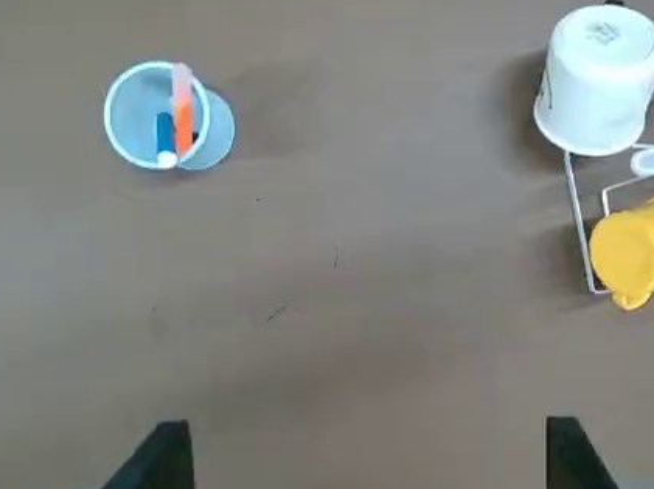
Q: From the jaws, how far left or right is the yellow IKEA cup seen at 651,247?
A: 18.8 cm to the right
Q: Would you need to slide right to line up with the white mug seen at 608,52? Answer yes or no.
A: yes
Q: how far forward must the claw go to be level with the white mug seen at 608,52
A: 30.6 cm
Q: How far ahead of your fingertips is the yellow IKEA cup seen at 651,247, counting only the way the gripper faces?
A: 29.0 cm
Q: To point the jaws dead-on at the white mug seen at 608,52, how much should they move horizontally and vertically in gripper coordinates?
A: 15.6 cm to the right, 13.8 cm up
